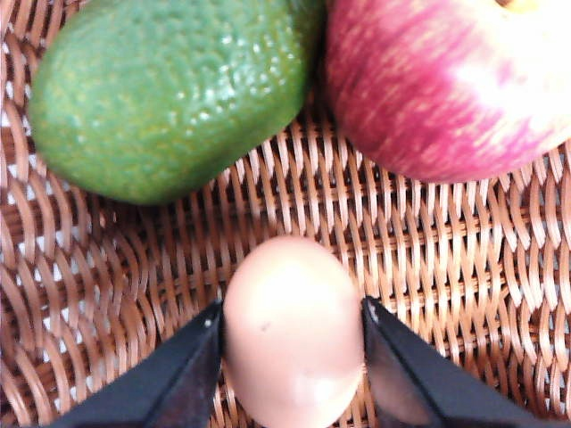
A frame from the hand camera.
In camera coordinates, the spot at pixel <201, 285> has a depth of 14.4 cm.
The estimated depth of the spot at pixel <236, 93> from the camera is 9.5 cm.
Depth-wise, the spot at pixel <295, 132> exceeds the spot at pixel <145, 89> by 5.3 cm.
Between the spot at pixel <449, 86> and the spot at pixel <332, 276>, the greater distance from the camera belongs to the spot at pixel <332, 276>.
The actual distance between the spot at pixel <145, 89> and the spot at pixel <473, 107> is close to 6.8 cm.
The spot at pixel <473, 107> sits 8.0 cm from the camera.
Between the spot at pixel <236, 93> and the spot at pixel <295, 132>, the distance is 4.9 cm.
